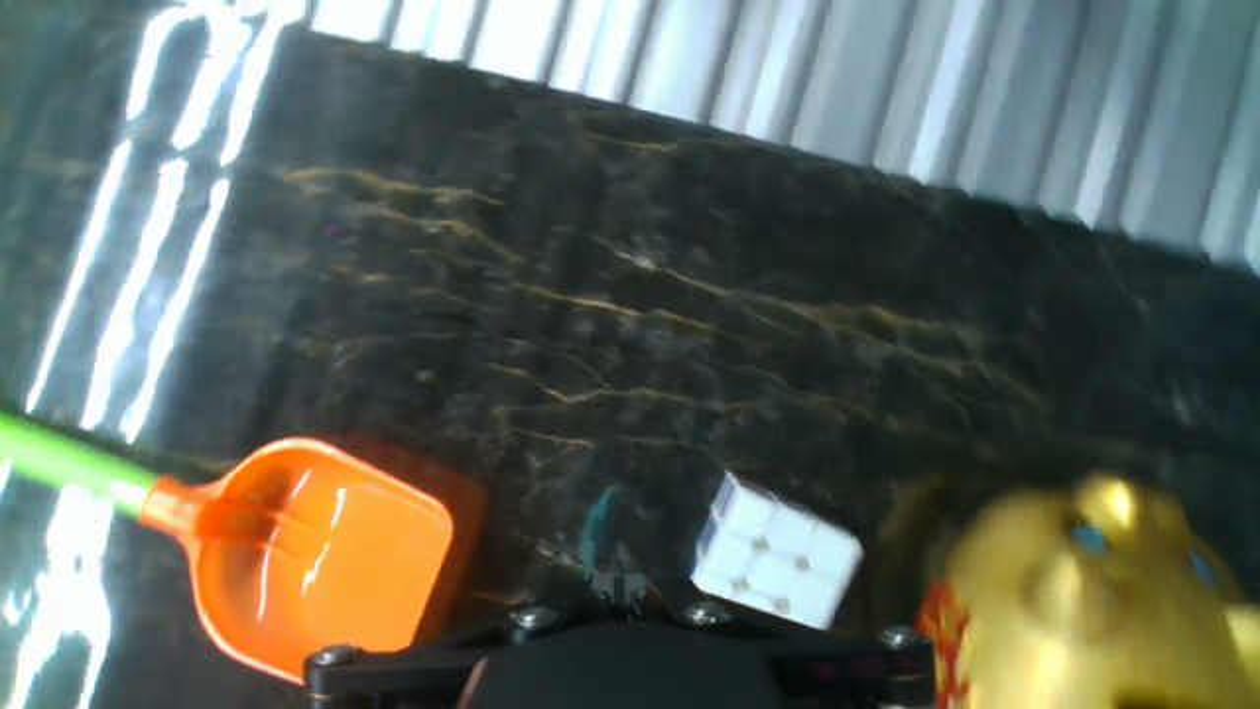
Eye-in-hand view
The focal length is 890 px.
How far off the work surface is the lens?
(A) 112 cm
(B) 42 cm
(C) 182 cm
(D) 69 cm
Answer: B
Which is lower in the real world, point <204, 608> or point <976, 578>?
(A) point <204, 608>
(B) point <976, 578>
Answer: A
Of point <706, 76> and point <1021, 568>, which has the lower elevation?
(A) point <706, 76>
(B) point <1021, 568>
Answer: A
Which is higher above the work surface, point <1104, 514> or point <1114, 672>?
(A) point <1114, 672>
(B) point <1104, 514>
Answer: A
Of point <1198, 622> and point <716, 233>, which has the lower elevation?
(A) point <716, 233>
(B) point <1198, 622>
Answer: A
